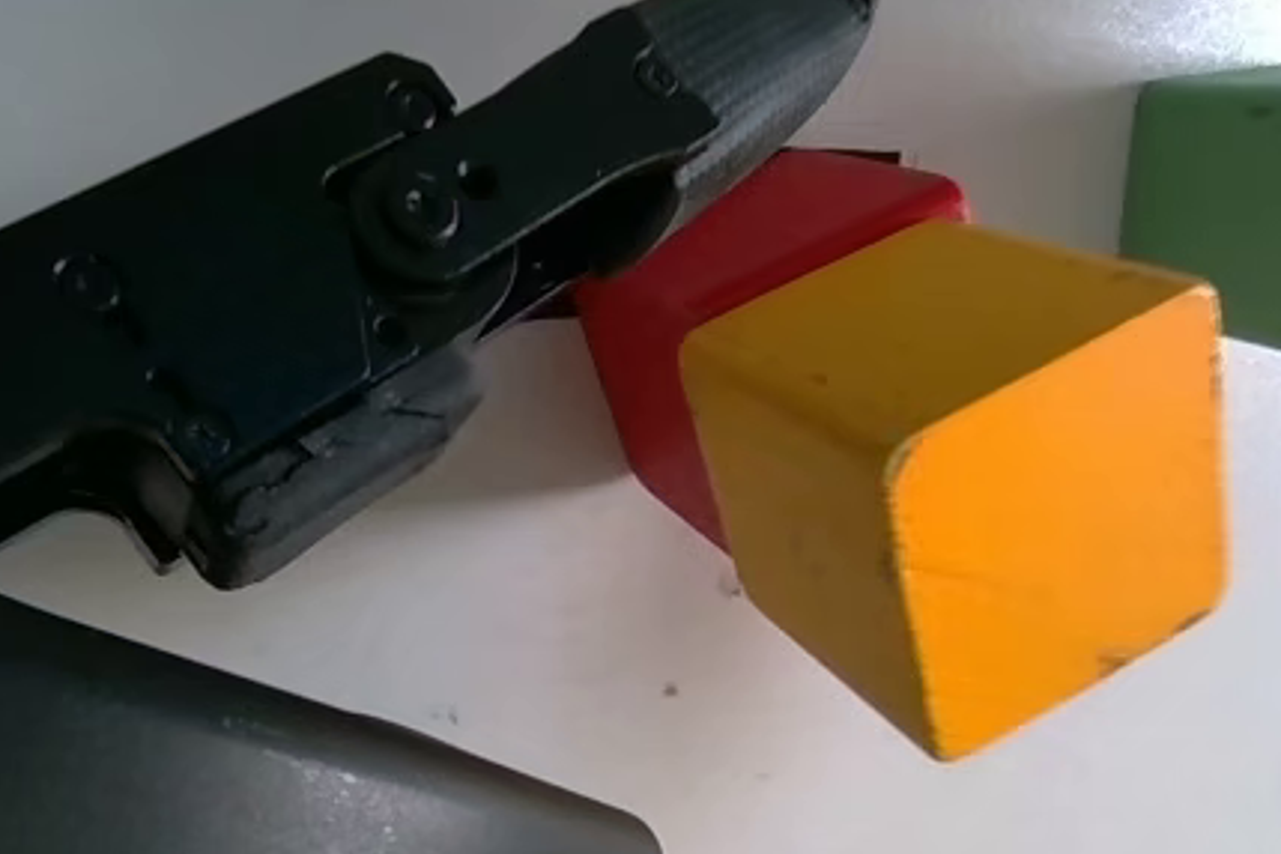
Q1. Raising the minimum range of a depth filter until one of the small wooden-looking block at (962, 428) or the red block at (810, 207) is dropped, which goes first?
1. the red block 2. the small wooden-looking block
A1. 2

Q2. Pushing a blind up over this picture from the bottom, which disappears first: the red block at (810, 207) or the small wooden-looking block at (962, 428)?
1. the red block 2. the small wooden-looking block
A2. 2

